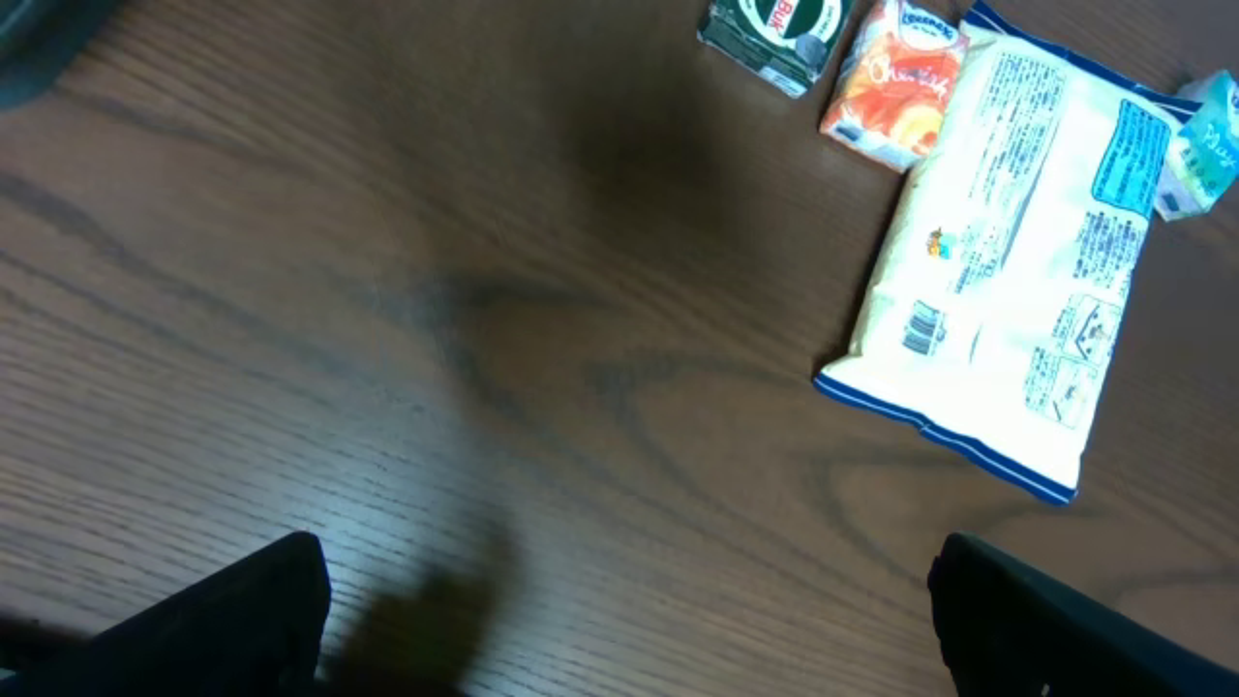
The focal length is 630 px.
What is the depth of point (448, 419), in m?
0.269
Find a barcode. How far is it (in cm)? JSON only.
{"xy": [922, 328], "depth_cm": 29.5}
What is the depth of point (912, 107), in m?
0.300
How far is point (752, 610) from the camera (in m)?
0.299
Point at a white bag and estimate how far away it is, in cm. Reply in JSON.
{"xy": [974, 361], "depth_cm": 29.3}
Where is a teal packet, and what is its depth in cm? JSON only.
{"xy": [1203, 157], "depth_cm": 34.4}
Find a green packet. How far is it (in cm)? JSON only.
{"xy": [777, 35], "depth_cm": 29.1}
